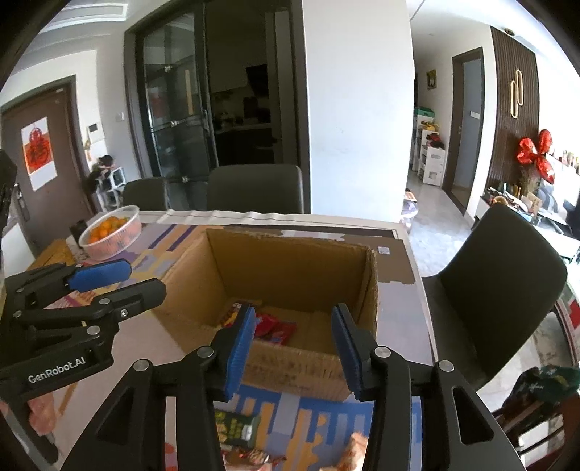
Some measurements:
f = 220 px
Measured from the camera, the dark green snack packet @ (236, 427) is 204 mm away.
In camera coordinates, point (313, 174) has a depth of 1314 mm.
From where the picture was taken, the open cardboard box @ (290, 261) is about 296 mm away.
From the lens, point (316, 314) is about 343 mm away.
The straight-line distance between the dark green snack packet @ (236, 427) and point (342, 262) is 251 mm.
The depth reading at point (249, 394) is 253 mm.
